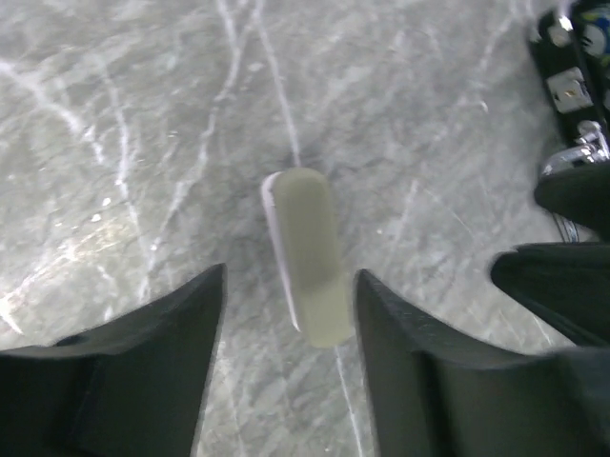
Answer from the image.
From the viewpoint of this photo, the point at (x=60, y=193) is 20.7 cm away.
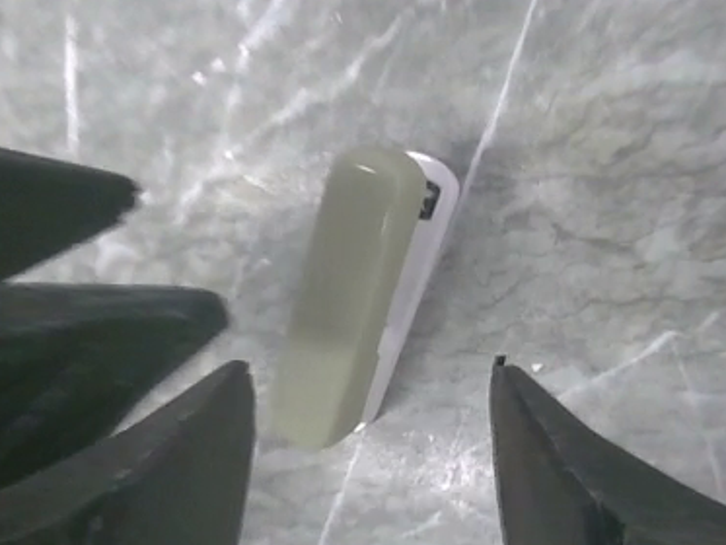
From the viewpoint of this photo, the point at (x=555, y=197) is 25.9 cm away.
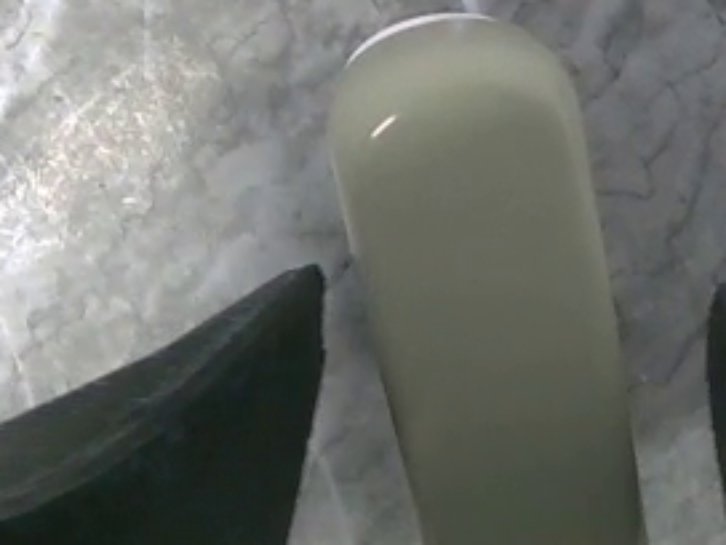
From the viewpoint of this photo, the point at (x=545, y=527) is 12.8 cm away.
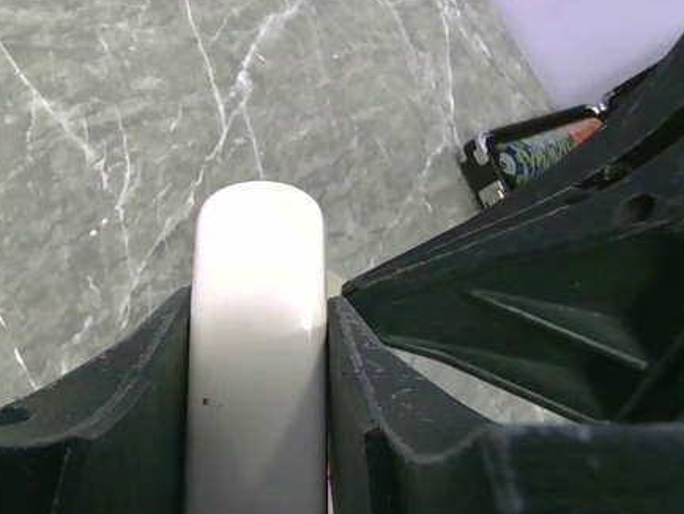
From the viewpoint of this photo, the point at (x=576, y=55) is 69.5 cm away.
